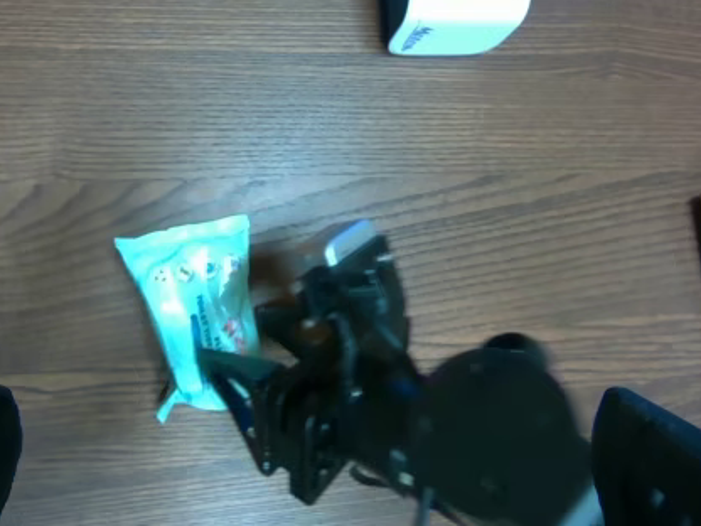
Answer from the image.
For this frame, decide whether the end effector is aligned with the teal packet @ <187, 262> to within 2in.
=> no
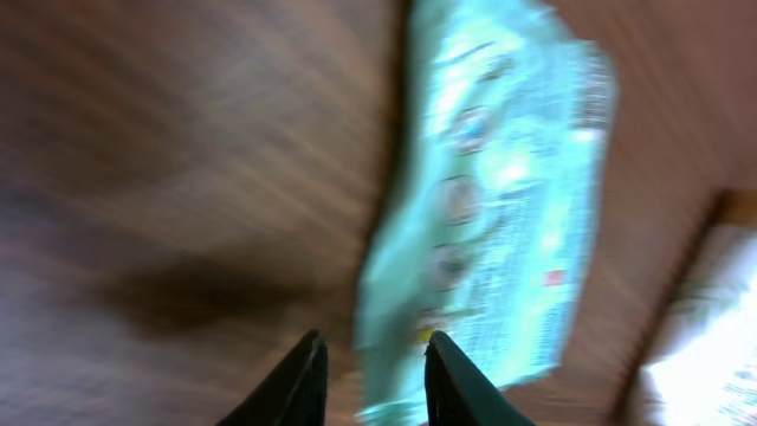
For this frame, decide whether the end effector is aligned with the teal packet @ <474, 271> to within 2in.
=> yes
